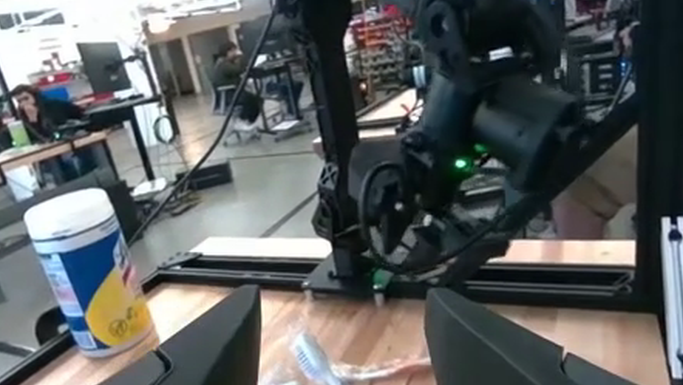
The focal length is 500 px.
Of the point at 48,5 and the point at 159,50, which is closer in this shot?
the point at 48,5

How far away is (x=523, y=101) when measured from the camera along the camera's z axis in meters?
0.382

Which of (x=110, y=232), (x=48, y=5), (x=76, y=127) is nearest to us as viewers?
(x=110, y=232)

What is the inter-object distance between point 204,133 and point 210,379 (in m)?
5.521

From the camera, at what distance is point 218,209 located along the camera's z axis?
4052 mm

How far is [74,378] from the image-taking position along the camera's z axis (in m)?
0.618

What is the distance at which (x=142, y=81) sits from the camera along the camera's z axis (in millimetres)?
4496

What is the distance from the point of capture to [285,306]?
0.706 m

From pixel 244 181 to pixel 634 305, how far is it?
14.325 feet

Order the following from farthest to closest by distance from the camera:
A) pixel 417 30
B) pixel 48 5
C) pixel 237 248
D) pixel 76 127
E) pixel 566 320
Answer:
pixel 48 5, pixel 76 127, pixel 237 248, pixel 566 320, pixel 417 30

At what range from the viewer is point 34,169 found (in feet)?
11.726

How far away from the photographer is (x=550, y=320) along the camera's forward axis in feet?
1.857

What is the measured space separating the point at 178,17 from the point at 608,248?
545.8cm

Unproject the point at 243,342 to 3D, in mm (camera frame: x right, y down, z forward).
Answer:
(-15, 23, 75)

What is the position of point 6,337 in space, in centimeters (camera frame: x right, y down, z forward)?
(-194.0, 83.9, 271.5)

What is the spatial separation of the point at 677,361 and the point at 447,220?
0.248 m

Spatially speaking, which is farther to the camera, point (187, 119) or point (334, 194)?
point (187, 119)

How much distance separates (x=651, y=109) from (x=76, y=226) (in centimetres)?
64.1

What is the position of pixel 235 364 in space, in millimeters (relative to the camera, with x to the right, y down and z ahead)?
(-15, 25, 70)

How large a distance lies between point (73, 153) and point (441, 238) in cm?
381.0

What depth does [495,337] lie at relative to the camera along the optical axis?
79 millimetres

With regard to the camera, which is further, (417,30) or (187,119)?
(187,119)

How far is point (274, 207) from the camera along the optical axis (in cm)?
383.6
